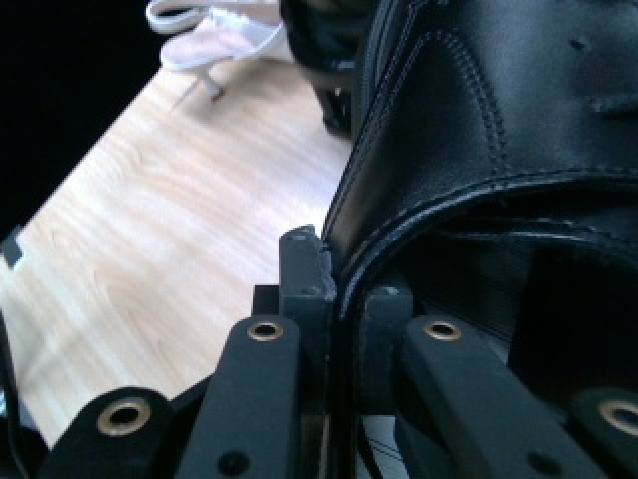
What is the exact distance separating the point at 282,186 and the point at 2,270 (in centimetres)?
34.4

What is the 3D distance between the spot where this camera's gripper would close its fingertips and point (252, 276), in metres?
0.252

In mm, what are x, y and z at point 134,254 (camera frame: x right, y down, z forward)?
(-179, 14, 409)

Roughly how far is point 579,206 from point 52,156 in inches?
31.24

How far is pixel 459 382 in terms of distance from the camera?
6.3 centimetres

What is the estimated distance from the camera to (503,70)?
0.289 feet

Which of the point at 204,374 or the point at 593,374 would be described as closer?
the point at 593,374

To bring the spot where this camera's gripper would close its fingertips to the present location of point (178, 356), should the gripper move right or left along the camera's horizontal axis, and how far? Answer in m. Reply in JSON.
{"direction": "left", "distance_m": 0.117}

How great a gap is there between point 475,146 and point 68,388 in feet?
1.344

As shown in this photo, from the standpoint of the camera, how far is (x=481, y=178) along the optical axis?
79mm

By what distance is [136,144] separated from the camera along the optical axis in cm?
47.9

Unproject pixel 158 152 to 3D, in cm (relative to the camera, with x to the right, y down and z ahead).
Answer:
(-17.5, -9.4, 46.0)

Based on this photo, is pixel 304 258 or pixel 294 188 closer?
pixel 304 258

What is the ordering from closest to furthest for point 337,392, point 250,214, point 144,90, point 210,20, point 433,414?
point 433,414, point 337,392, point 250,214, point 210,20, point 144,90

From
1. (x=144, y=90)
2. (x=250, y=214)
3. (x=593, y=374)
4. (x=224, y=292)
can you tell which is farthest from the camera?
(x=144, y=90)

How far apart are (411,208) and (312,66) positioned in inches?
9.10

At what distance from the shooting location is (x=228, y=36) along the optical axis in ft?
1.331

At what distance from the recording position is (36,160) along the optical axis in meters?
0.672

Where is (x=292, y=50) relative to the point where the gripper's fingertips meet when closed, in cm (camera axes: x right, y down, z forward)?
(-2.1, -13.7, 18.7)

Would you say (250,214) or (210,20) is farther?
(210,20)

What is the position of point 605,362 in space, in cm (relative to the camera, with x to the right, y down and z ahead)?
(8.5, 3.7, 13.4)

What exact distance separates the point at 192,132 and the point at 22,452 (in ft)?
1.251

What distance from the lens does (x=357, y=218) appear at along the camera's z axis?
0.299 feet

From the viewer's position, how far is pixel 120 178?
0.463 meters

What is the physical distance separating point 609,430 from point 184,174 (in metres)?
0.423

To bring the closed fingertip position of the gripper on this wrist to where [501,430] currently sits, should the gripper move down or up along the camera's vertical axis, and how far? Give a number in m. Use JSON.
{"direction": "down", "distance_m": 0.017}

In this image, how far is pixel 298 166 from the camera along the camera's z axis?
1.278 feet
